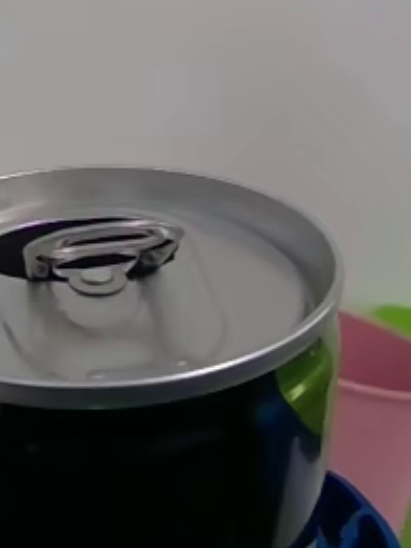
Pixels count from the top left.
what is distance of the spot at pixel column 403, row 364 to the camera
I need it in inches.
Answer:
around 23.6 inches
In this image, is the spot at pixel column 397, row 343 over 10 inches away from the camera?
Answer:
yes
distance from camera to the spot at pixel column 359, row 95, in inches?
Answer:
around 24.2 inches
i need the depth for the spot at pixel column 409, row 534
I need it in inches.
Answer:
around 24.2 inches
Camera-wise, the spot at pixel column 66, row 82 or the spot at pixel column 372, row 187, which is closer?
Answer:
the spot at pixel column 66, row 82
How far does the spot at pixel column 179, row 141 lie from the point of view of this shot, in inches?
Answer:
around 21.4 inches
